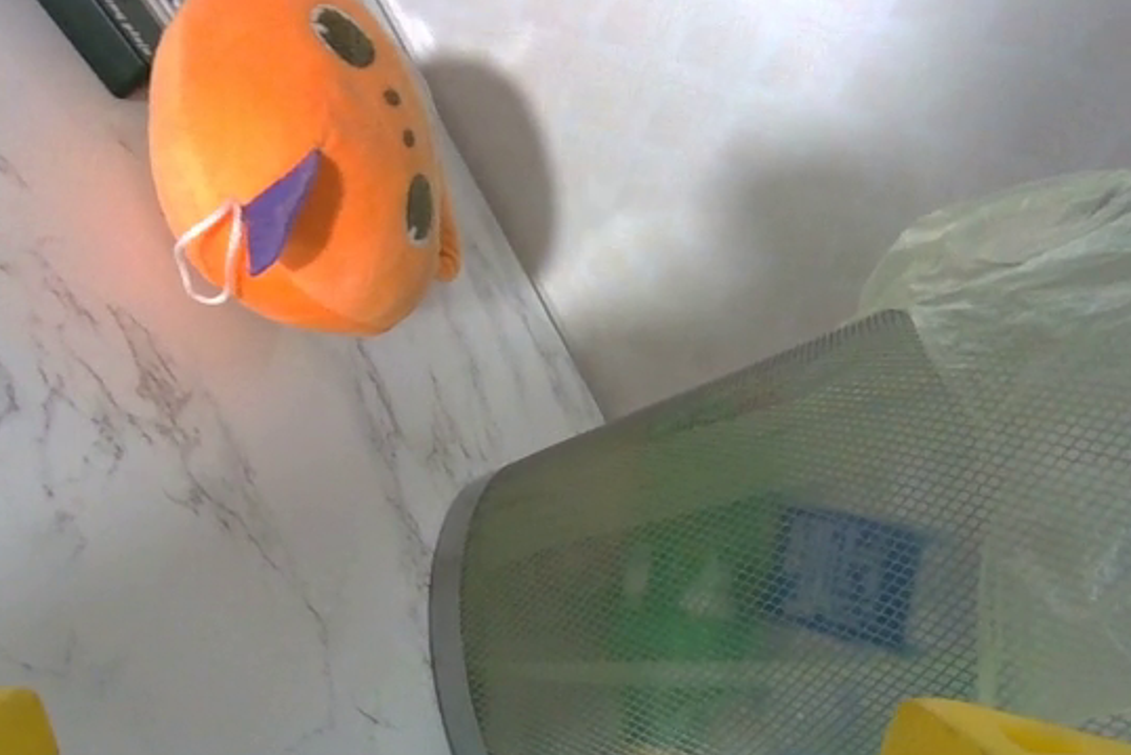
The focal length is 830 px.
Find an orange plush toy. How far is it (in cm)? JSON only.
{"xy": [289, 120], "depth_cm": 23.1}
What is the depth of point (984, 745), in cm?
7.8
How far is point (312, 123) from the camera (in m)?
0.23
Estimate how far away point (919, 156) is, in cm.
46.8
